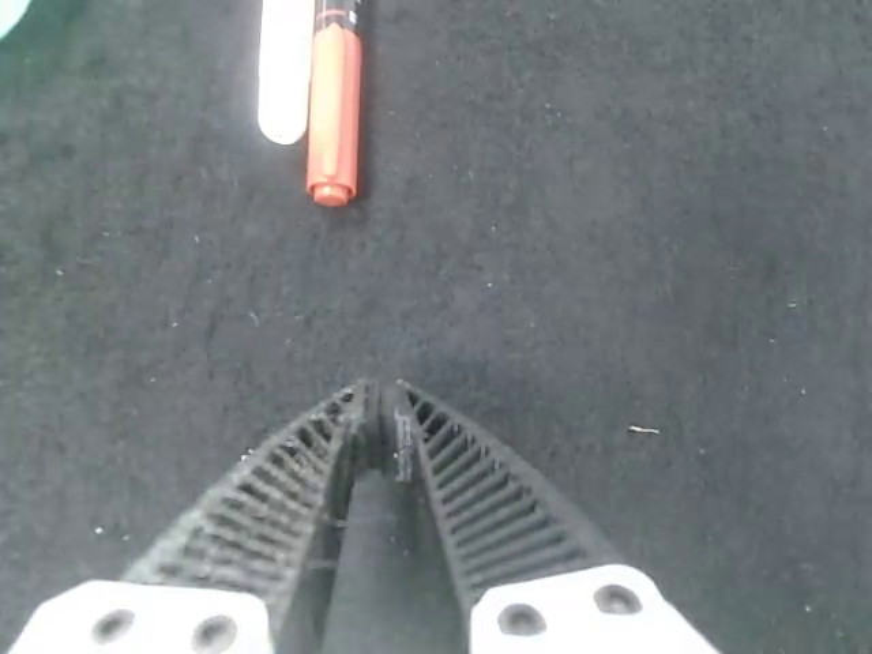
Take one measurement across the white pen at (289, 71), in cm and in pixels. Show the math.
True size ≈ 1.3 cm
Edge pixels: (257, 69), (309, 73)
Size in the image = √((309 - 257)² + (73 - 69)²) = 52 px
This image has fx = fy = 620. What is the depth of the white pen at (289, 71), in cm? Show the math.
Depth = focal length · true size / size in the image = 620 · 1.3 / 52 = 15.5 cm
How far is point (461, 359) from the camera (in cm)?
14.9
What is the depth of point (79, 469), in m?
0.14
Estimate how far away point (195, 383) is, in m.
0.14
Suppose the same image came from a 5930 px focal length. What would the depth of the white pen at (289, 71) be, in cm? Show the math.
Depth = focal length · true size / size in the image = 5930 · 1.3 / 52 = 148.2 cm
